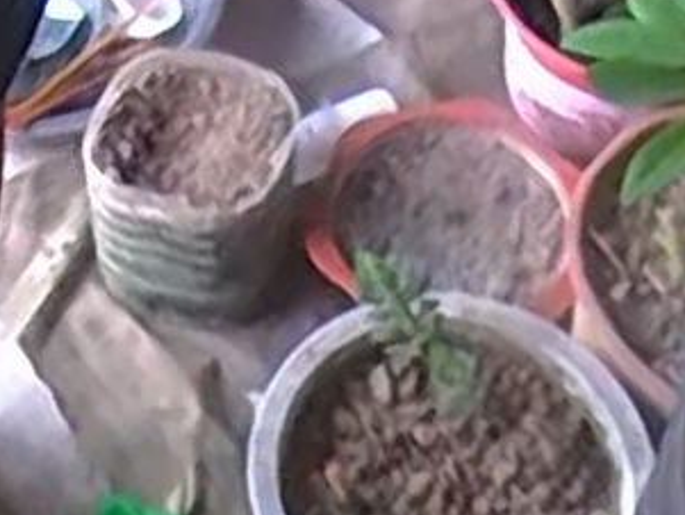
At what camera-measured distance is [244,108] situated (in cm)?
123.7

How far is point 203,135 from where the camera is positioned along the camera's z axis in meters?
1.227

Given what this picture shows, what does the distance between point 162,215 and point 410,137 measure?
0.246m

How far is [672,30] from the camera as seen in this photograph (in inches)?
40.08

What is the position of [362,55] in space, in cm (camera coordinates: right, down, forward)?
(1.8, -18.1, 143.1)

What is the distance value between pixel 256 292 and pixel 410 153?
0.170 metres

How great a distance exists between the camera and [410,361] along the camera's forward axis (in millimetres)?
1134

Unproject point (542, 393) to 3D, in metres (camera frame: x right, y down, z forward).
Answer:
(0.140, 0.095, 1.148)

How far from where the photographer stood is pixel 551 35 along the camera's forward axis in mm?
1245

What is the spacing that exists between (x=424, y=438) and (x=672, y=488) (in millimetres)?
506

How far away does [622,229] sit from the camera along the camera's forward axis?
116.6 cm

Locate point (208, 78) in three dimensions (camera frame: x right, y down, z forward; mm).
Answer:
(-106, -142, 1260)

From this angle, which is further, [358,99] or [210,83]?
[358,99]

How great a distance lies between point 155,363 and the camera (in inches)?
49.67

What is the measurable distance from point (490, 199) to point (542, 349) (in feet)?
0.605

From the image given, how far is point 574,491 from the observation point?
111.2cm

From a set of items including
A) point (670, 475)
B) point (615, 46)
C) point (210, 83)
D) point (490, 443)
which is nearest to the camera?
point (670, 475)

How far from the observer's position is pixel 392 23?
144.4 centimetres

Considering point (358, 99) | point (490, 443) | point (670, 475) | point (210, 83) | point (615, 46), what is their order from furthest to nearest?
1. point (358, 99)
2. point (210, 83)
3. point (490, 443)
4. point (615, 46)
5. point (670, 475)

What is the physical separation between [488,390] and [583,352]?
0.235 feet

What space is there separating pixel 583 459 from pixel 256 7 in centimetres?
56.6

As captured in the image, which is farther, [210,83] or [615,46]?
[210,83]
